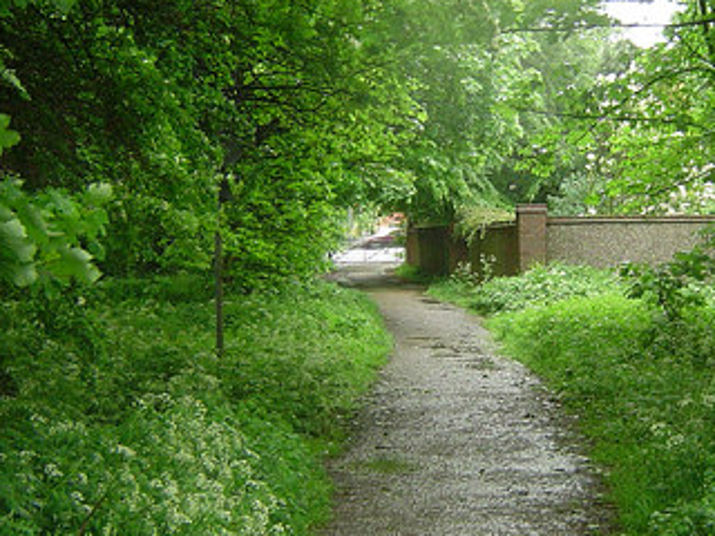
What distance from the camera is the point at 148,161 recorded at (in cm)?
780

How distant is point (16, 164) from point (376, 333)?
11008 mm

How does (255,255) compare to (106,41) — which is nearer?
(106,41)

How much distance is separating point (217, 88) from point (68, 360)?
258 centimetres

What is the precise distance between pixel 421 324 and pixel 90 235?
18.2 metres

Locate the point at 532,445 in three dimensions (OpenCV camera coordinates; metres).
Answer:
(1.62, 1.64, 9.72)

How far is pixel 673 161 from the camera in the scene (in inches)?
498

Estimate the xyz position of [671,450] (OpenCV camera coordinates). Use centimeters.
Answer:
(230, 134, 765)

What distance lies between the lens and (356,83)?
34.9ft

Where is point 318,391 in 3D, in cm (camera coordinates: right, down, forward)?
(-39, 125, 1085)

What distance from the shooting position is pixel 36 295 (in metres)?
6.24

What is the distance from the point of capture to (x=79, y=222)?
333cm

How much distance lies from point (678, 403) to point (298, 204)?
6525 millimetres

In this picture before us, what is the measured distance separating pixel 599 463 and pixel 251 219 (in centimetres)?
618

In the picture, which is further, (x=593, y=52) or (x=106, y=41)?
(x=593, y=52)

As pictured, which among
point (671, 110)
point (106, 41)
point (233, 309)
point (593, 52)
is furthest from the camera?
point (593, 52)

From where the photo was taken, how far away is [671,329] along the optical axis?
13.3 m

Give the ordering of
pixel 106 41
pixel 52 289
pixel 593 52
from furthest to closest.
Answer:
1. pixel 593 52
2. pixel 106 41
3. pixel 52 289

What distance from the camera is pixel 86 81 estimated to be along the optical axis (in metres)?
7.01

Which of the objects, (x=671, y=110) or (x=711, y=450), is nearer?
(x=711, y=450)

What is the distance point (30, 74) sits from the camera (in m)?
6.74

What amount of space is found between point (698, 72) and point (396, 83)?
3.45 meters

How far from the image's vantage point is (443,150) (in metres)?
18.8
